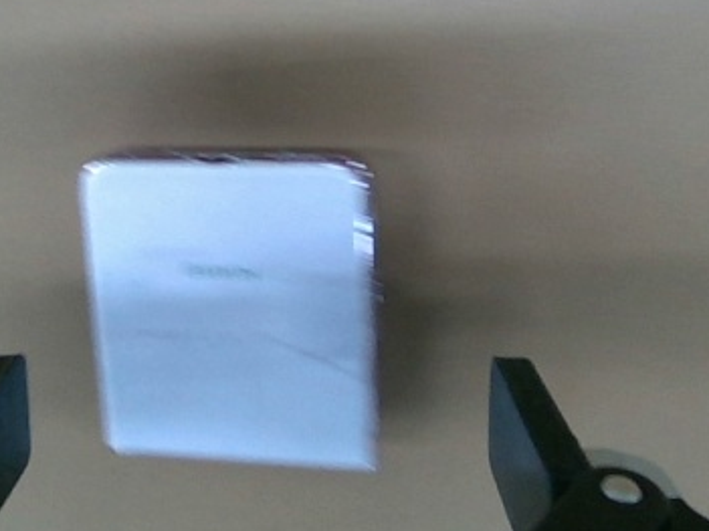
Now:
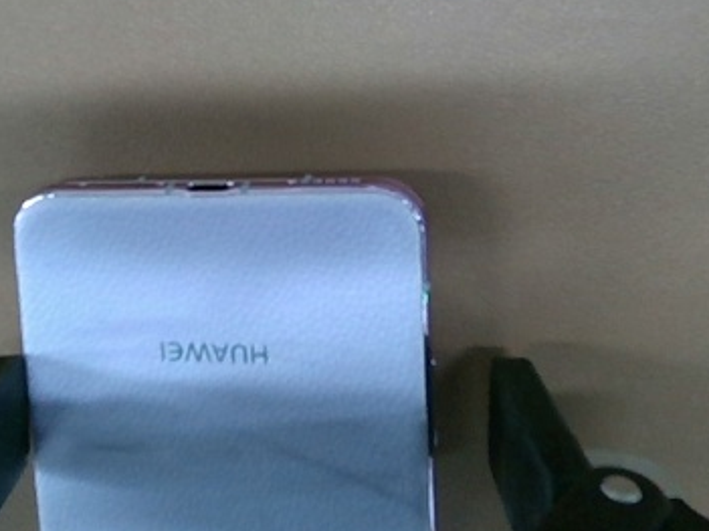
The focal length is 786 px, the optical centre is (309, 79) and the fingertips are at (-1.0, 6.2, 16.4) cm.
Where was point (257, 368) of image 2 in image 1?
[251, 283]
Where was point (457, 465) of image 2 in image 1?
[405, 327]
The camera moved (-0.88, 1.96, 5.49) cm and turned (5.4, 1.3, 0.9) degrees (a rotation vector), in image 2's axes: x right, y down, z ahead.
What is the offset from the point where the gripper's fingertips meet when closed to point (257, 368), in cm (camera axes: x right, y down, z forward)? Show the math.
In image 1: (251, 283)
Lens distortion: small
With the camera's turn undone = (251, 283) rotated by (-5.4, -1.3, -0.9) degrees = (235, 366)
Parallax in x = 235 − 257 = -22 px
Pixels from centre = 235 − 309 = -74 px
Depth = (focal length × move right − pixels from centre × move ahead) ÷ parallax = (786 × (-0.88) − (-74) × 5.49) ÷ (-22) = (-691.68 − (-406.26)) ÷ (-22) = -285.42 ÷ (-22) = 13.0 cm
Right of the camera = (x − centre x) × depth ÷ focal length = (257 − 309) × 13.0 ÷ 786 = -0.9 cm
Down from the camera = (y − centre y) × depth ÷ focal length = (368 − 79) × 13.0 ÷ 786 = 4.8 cm
From the fingertips = (right, down, depth) − fingertips = (-0.9, 4.8, 13.0) − (-1.0, 6.2, 16.4) = (0.1, -1.4, -3.4) cm
If I closed now, would that point be between the fingertips? maybe
